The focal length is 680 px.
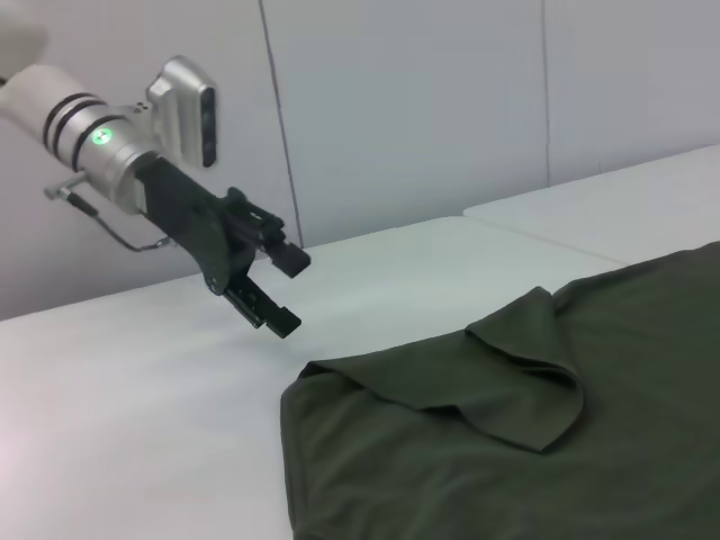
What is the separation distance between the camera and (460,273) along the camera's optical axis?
0.703m

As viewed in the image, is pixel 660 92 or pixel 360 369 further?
pixel 660 92

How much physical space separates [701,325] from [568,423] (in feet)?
0.569

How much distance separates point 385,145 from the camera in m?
0.924

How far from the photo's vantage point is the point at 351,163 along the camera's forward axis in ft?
2.988

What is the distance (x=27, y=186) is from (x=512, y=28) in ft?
2.151

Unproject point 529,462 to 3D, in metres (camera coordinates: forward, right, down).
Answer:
(0.377, 0.089, 0.106)

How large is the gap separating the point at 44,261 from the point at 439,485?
60.9 cm

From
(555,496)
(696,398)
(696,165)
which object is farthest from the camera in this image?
(696,165)

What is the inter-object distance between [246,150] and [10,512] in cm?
54.2

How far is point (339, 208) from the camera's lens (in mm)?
919

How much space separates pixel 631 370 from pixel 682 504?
14.1 cm

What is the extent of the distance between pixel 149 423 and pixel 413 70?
0.611 meters

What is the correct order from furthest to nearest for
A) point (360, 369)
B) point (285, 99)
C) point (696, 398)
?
point (285, 99) → point (360, 369) → point (696, 398)

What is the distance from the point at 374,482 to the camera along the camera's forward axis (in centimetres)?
37.9

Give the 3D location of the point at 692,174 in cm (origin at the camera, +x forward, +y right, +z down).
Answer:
(97.7, 46.2, -13.7)

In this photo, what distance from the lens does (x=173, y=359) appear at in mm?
585

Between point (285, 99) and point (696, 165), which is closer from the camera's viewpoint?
point (285, 99)

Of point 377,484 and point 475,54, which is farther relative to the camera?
point 475,54

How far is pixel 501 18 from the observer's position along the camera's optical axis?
0.942m

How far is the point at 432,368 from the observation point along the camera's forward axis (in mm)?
496

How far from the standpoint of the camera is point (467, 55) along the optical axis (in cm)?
93.8

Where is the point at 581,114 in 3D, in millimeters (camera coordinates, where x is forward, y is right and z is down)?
(1038, 323, -238)
